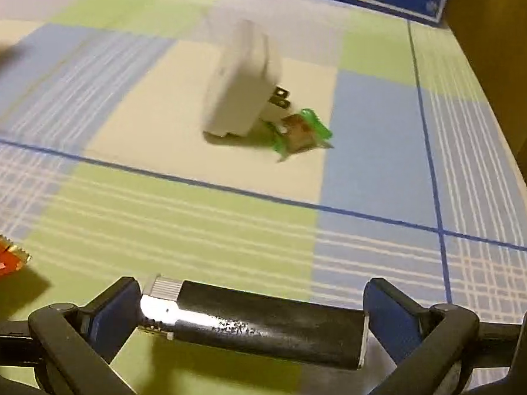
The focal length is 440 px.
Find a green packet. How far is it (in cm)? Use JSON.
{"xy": [301, 132], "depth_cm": 28.3}
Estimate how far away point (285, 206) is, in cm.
25.0
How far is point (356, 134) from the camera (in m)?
0.310
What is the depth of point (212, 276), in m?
0.209
